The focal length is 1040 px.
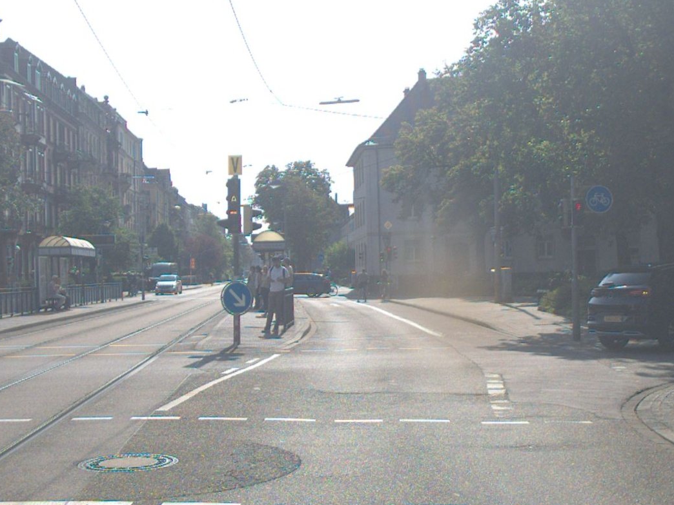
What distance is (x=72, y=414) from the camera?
36.6 ft

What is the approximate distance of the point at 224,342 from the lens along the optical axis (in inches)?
852

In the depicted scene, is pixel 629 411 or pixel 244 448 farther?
pixel 629 411

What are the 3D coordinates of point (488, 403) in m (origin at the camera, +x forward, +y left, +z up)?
(12.14, -1.77, -1.67)

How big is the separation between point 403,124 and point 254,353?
53.7 metres

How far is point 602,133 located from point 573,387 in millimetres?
14986

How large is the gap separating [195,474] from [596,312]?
13.0 metres

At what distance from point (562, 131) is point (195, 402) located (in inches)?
710

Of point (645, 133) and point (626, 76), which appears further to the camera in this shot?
point (645, 133)

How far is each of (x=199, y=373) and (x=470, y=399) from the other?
4.83 m

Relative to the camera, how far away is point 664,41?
25163 mm

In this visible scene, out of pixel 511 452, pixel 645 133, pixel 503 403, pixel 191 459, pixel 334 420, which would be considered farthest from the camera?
pixel 645 133

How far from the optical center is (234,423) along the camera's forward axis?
1025 cm

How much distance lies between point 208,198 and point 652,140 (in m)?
13.6

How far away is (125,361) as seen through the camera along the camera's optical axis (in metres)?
18.2

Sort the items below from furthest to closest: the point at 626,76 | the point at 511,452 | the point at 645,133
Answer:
1. the point at 645,133
2. the point at 626,76
3. the point at 511,452

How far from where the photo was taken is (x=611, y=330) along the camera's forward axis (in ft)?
62.3

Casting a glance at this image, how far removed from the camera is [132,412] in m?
11.2

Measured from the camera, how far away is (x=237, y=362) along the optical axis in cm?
1760

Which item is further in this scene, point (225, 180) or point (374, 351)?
point (225, 180)

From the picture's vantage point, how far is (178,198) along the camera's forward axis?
69.1ft

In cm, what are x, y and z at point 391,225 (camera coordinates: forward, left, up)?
(6338, -331, 155)

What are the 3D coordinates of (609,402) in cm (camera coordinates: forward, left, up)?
(1217, -317, -167)
